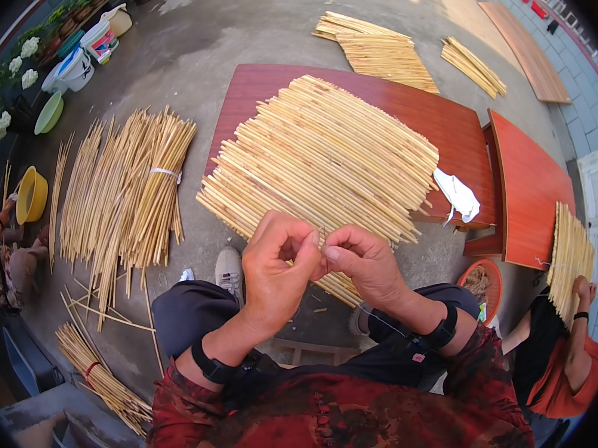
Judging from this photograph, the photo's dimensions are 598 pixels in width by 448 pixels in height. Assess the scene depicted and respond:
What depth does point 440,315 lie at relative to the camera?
24.0 cm

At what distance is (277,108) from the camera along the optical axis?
55.6 centimetres

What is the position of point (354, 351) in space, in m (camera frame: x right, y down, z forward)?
(0.182, 0.411, 0.647)

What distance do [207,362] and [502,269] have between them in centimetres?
114.3

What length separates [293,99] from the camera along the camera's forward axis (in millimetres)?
562

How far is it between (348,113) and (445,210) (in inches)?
14.72

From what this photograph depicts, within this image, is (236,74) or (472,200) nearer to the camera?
(472,200)

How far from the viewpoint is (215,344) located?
8.68 inches

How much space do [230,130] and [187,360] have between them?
20.77 inches

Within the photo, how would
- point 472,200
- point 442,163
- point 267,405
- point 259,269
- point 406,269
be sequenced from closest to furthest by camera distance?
point 259,269 → point 267,405 → point 472,200 → point 442,163 → point 406,269

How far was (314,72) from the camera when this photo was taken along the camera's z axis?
0.608 m

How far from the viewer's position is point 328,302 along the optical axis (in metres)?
0.697

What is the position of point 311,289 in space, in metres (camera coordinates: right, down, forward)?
(0.039, 0.204, 0.702)

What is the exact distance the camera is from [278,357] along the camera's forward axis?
0.661m

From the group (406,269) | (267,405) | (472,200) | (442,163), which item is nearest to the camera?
(267,405)

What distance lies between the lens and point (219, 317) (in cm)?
30.1

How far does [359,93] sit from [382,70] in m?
0.388

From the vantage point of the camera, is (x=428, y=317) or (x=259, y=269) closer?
(x=259, y=269)

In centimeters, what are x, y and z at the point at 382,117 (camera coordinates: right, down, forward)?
(23.0, -28.8, 55.2)

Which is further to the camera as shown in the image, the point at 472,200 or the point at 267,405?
the point at 472,200

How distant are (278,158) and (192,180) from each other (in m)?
0.393

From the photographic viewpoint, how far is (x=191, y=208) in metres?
0.737

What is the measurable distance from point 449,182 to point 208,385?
2.335 feet
